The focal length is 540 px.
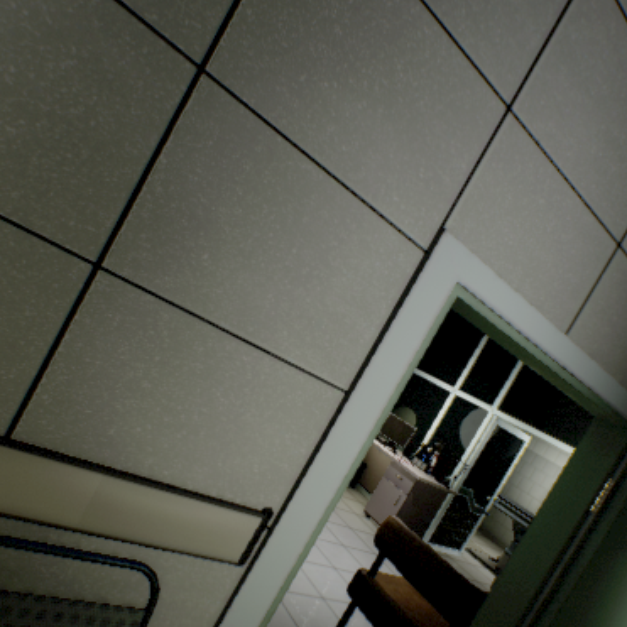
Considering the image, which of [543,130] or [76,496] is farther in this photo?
[543,130]

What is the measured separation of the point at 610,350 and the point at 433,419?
5.55 m

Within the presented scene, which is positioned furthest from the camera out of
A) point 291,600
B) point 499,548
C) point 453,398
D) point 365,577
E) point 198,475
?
point 499,548

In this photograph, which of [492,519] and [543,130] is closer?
[543,130]

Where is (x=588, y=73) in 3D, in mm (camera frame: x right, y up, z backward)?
(874, 752, -1824)

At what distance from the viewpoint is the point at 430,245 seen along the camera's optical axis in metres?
1.68

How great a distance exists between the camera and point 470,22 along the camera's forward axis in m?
1.56

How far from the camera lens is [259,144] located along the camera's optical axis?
4.40 ft

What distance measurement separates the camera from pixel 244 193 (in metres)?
1.35

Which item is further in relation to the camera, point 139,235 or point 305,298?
point 305,298

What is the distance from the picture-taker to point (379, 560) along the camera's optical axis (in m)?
3.35

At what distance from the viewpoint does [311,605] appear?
3751 mm

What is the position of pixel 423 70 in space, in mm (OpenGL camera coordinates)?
(290, 638, -1517)

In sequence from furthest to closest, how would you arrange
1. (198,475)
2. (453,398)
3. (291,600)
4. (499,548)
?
(499,548), (453,398), (291,600), (198,475)

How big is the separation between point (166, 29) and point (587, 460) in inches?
102

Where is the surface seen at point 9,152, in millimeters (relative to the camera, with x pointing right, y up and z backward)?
(-601, 311, -1092)

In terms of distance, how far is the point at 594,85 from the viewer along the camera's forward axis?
185 cm

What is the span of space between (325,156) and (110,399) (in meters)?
0.82

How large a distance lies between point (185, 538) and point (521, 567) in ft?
6.46

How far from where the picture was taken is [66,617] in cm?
128

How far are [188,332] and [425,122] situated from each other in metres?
0.87

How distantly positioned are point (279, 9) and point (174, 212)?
511mm

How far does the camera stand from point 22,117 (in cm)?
109
